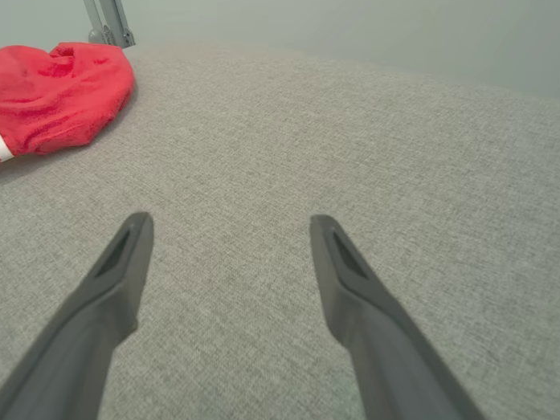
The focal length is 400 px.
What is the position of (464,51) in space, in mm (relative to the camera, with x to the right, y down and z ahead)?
(248, -215, 570)

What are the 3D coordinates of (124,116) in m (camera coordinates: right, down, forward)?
(-0.126, -0.076, 0.306)

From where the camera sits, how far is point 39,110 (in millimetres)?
264

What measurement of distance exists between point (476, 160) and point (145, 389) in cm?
19.9

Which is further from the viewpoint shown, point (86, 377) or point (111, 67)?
point (111, 67)

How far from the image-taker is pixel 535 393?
139 mm

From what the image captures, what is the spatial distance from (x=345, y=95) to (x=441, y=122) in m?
0.07

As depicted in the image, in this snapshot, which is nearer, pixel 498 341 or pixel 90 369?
pixel 90 369

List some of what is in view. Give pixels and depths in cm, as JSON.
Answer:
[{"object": "garment", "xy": [40, 101], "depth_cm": 26.9}]

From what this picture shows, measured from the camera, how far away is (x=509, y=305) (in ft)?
0.53

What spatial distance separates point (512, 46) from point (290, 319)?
1.753 ft

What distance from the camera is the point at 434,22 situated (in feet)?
1.87

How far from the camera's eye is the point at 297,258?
184 millimetres

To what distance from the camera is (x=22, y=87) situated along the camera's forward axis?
27.5 centimetres

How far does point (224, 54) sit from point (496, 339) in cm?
35.2

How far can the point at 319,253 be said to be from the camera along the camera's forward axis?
0.10 m

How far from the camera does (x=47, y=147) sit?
258mm

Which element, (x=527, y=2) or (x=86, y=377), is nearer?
(x=86, y=377)
